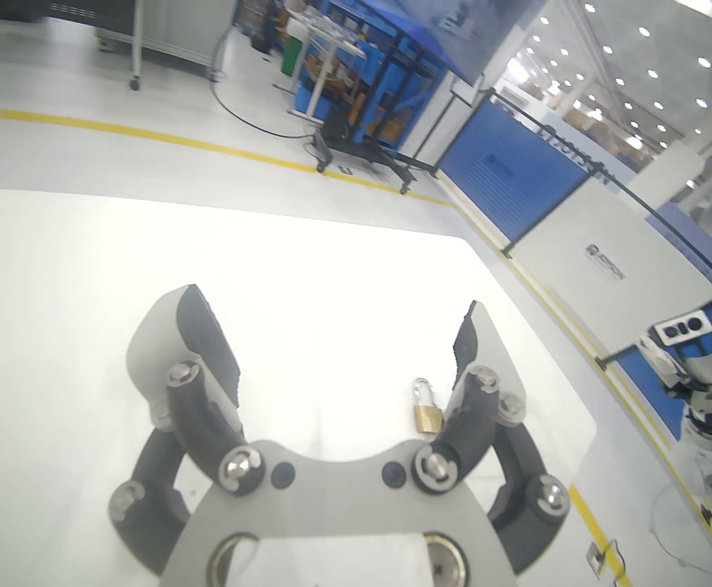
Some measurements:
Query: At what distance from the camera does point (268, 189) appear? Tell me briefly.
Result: Roughly 1673 millimetres.
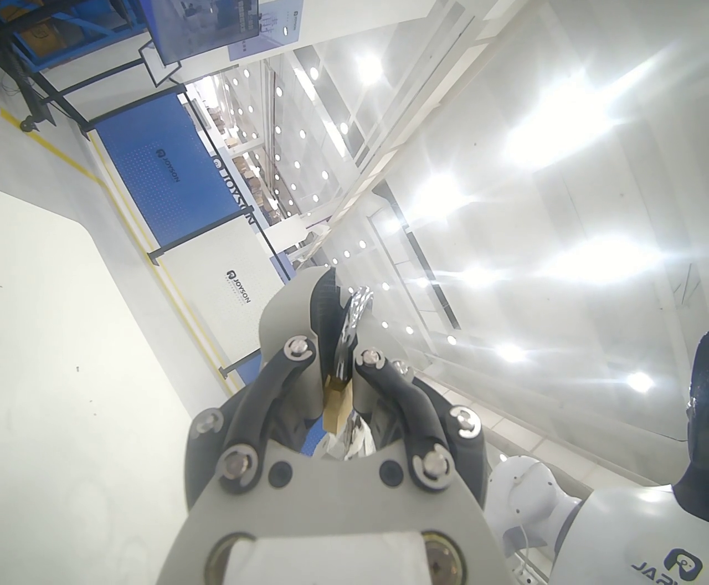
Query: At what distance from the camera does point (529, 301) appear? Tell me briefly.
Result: Roughly 3923 millimetres.
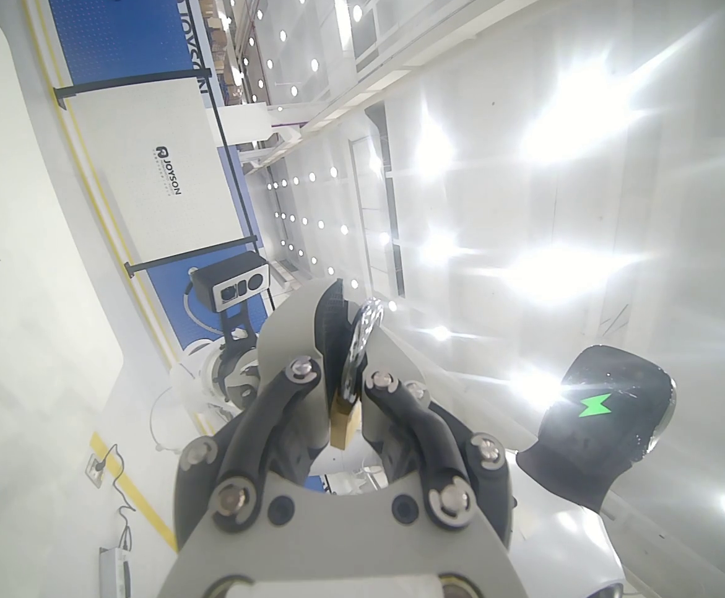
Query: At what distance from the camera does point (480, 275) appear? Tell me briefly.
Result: Roughly 4493 millimetres.
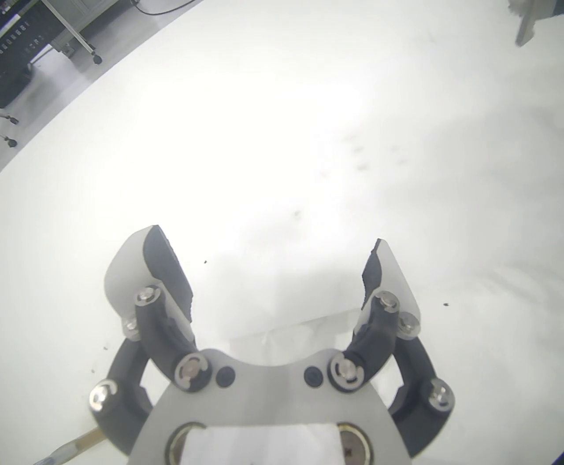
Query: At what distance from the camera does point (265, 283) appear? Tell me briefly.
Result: Roughly 159 millimetres.
